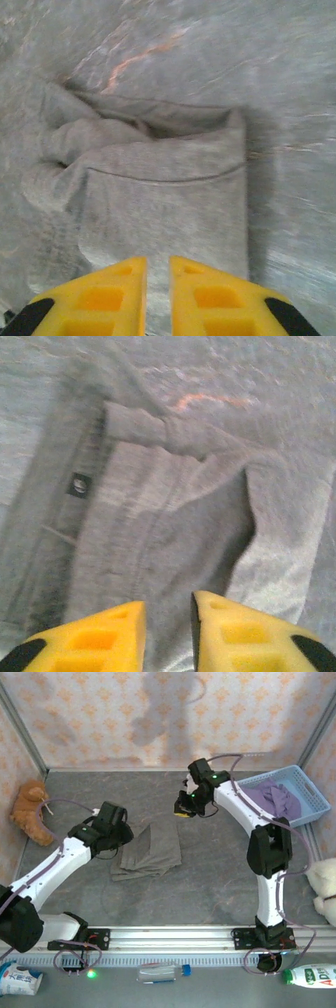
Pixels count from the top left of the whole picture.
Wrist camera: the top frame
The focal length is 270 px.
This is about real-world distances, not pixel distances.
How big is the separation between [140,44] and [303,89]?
13.1cm

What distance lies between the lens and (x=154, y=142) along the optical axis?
15.4 centimetres

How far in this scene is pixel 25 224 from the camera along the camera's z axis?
400 mm

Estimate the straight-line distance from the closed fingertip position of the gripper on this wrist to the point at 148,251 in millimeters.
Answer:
76

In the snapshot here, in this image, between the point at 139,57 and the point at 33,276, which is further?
the point at 33,276

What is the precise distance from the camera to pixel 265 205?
205mm

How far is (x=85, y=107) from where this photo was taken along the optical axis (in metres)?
0.262

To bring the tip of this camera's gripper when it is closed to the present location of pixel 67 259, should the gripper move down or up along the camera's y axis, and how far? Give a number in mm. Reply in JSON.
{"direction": "down", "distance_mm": 57}

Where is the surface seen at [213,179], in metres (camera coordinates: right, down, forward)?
(0.025, 0.006, 0.151)

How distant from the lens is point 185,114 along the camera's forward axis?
220 mm

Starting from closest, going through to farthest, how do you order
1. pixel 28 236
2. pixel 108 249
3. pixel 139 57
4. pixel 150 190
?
1. pixel 150 190
2. pixel 108 249
3. pixel 139 57
4. pixel 28 236

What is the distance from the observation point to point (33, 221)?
0.386 metres

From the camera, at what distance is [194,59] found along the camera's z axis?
0.205 meters

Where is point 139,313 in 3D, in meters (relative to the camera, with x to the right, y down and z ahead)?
(-0.007, 0.034, 0.064)

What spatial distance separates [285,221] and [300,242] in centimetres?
1.8

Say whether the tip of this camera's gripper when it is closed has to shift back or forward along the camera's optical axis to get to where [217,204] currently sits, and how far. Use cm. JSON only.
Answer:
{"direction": "forward", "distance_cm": 6.3}

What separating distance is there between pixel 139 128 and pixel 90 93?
7.9 cm

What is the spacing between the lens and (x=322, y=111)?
17.1cm

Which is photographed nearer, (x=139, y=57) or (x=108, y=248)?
(x=108, y=248)

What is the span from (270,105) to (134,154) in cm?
9.9

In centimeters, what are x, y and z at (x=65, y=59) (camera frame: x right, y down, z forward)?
(-10.5, -11.2, 27.4)

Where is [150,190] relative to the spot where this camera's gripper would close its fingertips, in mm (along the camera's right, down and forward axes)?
(-7, -22, 63)

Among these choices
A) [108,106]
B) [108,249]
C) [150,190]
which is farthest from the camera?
[108,106]

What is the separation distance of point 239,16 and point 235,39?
1.4 centimetres

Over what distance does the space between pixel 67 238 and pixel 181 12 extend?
0.225m

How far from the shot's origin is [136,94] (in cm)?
24.0

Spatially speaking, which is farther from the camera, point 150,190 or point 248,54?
point 248,54
